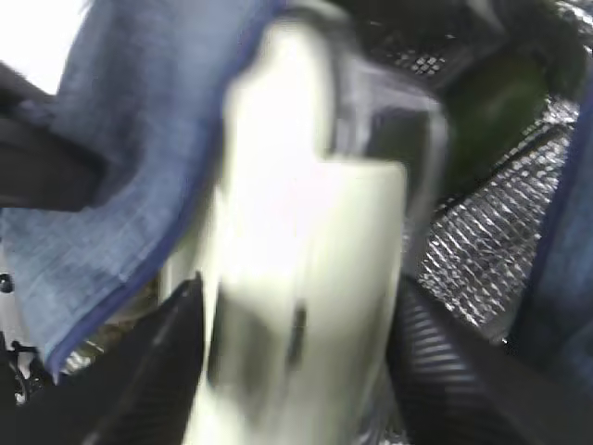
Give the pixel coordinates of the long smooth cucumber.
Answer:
[496,103]

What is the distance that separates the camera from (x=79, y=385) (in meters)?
0.07

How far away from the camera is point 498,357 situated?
81mm

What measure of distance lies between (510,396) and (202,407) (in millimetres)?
77

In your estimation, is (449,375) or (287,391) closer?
(449,375)

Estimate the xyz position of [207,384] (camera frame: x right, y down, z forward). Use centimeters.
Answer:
(-2.3, 4.4, 11.4)

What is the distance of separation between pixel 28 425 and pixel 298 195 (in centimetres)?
6.3

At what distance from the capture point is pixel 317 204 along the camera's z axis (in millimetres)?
100

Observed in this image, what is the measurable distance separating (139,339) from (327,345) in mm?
41

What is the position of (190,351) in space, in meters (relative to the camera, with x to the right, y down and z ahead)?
(-0.025, 0.033, 0.105)

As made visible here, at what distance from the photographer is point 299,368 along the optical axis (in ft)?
0.34

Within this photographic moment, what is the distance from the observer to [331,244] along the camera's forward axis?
0.328 feet

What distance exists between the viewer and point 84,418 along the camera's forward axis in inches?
2.51

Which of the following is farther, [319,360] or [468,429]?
[319,360]

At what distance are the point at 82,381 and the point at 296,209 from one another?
2.05 inches

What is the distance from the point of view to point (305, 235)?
101mm

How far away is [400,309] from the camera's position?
0.342 ft

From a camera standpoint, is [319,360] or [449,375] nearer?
[449,375]
